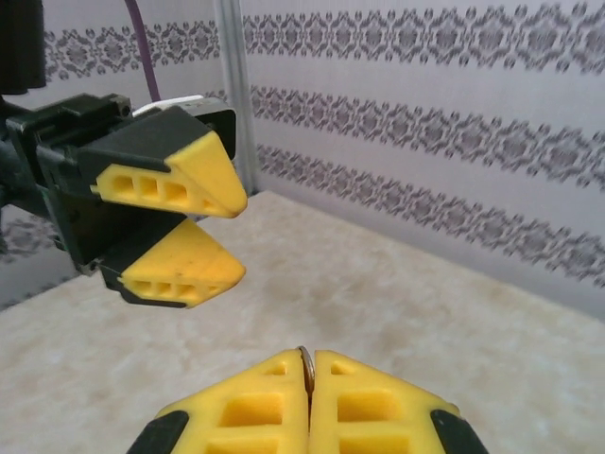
closer one? point <451, 130> / point <58, 279>

point <451, 130>

How far from point <345, 31> is point <296, 335> in inches?

19.7 inches

Please tell me the depth of point <296, 335> as seen from the camera. In inches, please.

19.9 inches

Depth of point <345, 31> minus depth of point <486, 378> in inches?

7.5 inches

Which of the two, point <317, 187> or point <429, 288>, is further from the camera?

point <317, 187>

If I drew a straight line from point <429, 288> to point <451, 130>, how long would it be in inches?

9.6 inches

how far is point <317, 187> from point <58, 279> in real life
In inches, please.

21.2 inches

